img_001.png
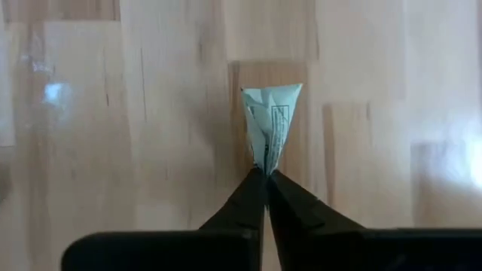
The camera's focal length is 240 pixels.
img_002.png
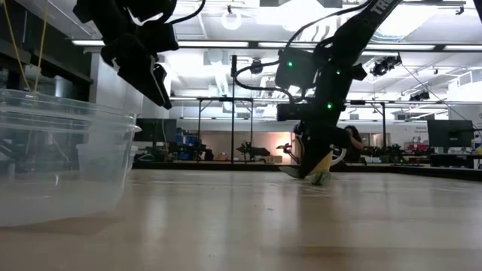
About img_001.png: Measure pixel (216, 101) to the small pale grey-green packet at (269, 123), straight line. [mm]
About 26 mm

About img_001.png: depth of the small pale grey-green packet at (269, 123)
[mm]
About 99 mm

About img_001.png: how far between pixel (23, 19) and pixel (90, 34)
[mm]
About 25 mm

